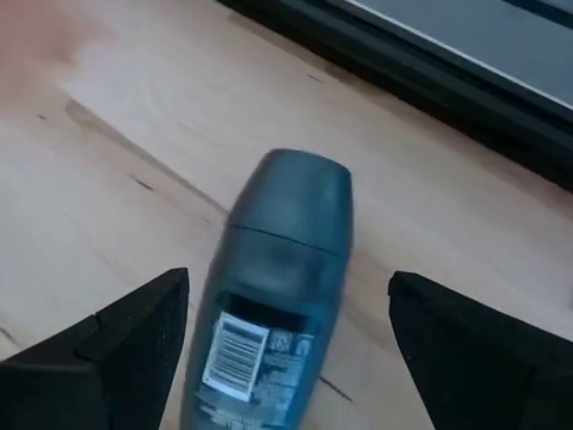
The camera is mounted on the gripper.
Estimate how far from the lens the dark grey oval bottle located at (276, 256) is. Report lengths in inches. 4.6 inches or so.
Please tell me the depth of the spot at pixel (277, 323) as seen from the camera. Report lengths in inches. 4.5 inches from the camera.
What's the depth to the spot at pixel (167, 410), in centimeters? Around 13.5 centimeters.
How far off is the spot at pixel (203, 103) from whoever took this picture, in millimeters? Roughly 188 millimeters from the viewpoint.
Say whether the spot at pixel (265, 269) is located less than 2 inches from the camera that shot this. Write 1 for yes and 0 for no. 0
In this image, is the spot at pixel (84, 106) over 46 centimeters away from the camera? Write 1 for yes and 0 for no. 0
